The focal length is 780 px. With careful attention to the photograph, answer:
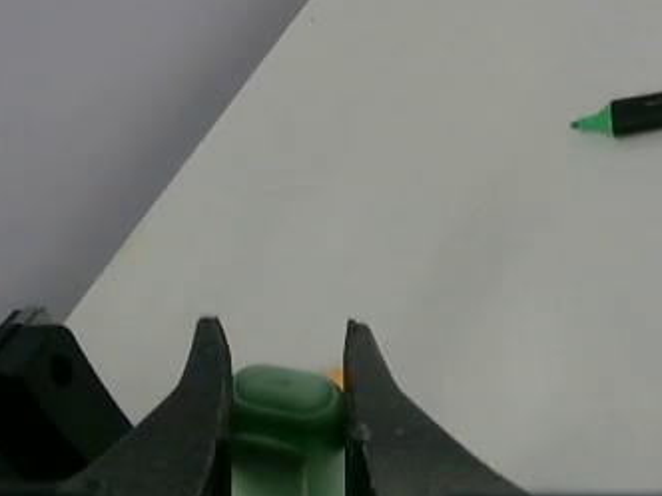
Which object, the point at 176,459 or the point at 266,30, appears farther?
the point at 266,30

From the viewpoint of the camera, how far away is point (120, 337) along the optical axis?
63.7 centimetres

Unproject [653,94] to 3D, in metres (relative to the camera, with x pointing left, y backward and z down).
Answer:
(-0.201, -0.489, -0.096)

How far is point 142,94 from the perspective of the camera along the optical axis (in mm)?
751

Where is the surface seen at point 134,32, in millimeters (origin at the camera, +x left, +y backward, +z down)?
(186, -729, -204)

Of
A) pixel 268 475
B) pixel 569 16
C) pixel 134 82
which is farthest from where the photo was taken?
pixel 134 82

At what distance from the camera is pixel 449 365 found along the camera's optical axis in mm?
469

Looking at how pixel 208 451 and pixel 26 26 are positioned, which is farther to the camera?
pixel 26 26

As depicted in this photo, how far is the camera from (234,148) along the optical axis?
0.708 meters

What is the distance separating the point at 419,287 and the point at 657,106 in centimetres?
18.4

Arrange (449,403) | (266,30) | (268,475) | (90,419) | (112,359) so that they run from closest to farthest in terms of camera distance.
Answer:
(268,475)
(90,419)
(449,403)
(112,359)
(266,30)

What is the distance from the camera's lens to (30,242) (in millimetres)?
712

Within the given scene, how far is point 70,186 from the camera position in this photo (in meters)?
0.724

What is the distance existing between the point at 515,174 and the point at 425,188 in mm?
66

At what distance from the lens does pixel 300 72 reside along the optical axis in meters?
0.725

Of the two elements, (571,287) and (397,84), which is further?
(397,84)

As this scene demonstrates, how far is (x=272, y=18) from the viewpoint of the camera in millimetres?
835

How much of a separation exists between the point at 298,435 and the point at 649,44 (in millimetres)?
508

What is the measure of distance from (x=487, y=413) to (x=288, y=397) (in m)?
0.352

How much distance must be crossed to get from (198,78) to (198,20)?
0.057 metres

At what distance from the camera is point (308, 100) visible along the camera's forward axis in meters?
0.691

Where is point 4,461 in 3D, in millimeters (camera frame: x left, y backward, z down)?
(69, -163, 45)

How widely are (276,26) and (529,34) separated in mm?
333
